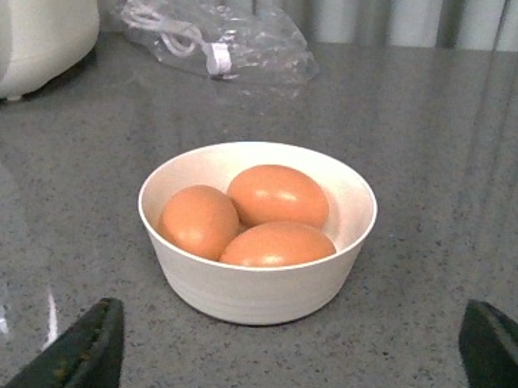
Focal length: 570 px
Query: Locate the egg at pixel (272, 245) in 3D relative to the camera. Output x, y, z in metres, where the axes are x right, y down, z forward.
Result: 0.016, 0.025, 0.256
